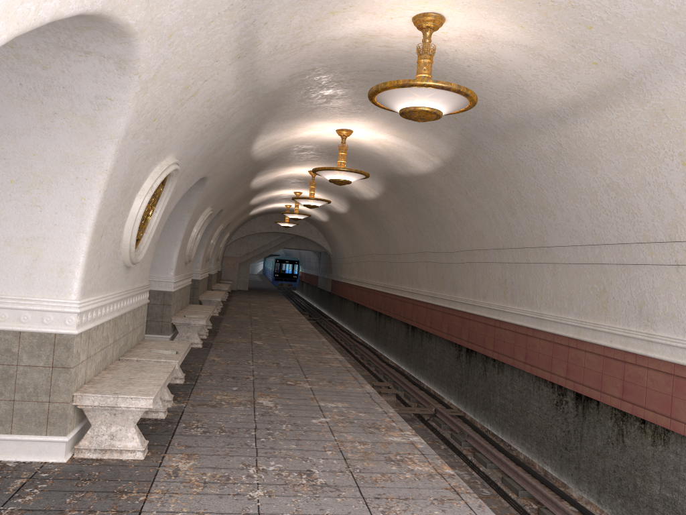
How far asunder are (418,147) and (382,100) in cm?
466

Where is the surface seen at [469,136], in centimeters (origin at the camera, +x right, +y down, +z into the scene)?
(179, -170, 837)

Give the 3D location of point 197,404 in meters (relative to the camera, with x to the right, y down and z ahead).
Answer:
(-1.62, 1.63, 6.62)

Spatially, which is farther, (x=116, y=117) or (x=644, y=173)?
(x=644, y=173)

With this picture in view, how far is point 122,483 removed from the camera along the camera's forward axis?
4.21 m

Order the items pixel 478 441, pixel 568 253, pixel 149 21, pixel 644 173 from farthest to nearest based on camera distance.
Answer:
pixel 478 441 → pixel 568 253 → pixel 644 173 → pixel 149 21

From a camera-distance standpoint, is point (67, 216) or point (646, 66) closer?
point (67, 216)

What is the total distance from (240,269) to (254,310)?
1222 cm

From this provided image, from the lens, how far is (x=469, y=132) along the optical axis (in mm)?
8246

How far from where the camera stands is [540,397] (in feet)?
28.8

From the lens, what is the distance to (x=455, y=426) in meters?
10.1

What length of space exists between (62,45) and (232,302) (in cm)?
1907

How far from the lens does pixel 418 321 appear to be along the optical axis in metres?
14.9

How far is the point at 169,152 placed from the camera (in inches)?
233

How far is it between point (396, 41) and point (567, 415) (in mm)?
5379

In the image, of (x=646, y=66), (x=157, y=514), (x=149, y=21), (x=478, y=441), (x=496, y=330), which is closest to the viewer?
(x=149, y=21)

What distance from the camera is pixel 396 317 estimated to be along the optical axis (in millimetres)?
16985

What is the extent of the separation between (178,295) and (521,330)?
6318mm

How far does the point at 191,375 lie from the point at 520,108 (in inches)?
214

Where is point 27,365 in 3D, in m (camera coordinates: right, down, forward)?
(-2.38, 0.82, 4.49)

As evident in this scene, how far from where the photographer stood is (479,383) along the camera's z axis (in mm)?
11028

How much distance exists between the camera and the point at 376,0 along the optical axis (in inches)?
199

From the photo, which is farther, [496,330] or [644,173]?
[496,330]
